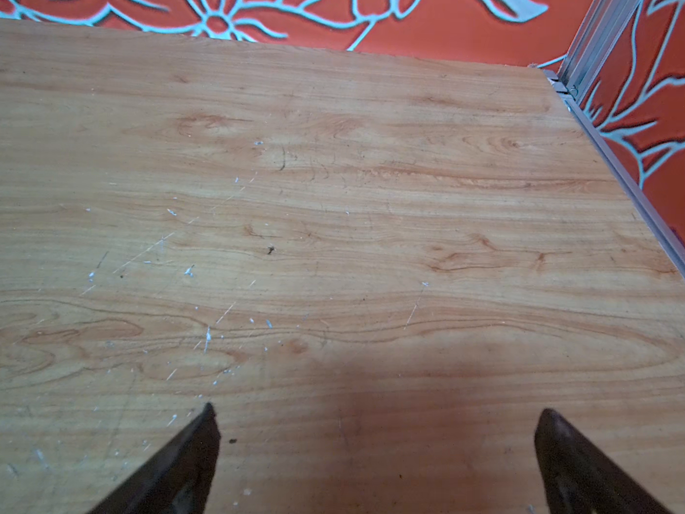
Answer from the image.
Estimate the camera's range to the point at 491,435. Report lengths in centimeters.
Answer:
~15.6 cm
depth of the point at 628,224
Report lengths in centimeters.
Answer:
~23.5 cm
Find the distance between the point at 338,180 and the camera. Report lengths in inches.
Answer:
~9.9 in
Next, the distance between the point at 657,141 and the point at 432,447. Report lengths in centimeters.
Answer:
~38.1 cm
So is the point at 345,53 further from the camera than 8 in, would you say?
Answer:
yep
